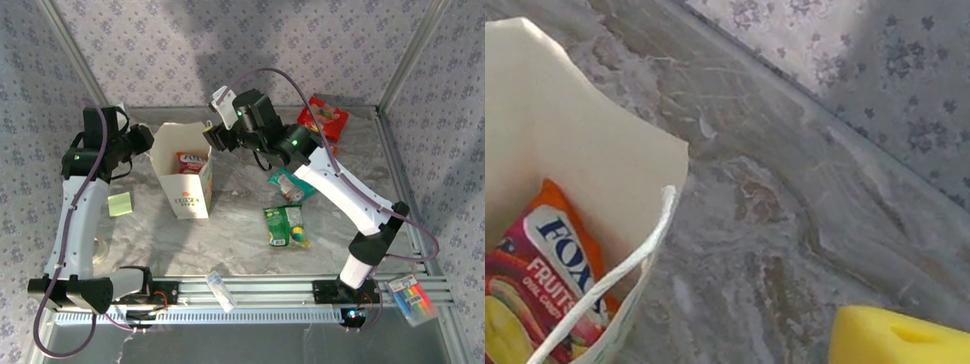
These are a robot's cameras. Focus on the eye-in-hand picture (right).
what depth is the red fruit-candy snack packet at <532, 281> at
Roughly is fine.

About 388 mm.

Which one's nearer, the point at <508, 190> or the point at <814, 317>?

The point at <508, 190> sits closer.

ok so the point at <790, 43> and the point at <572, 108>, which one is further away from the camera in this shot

The farther one is the point at <790, 43>.

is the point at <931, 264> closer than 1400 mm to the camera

yes

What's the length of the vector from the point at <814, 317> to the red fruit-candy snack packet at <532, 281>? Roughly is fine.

I get 250 mm.

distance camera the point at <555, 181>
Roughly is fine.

It's roughly 412 mm from the lens.

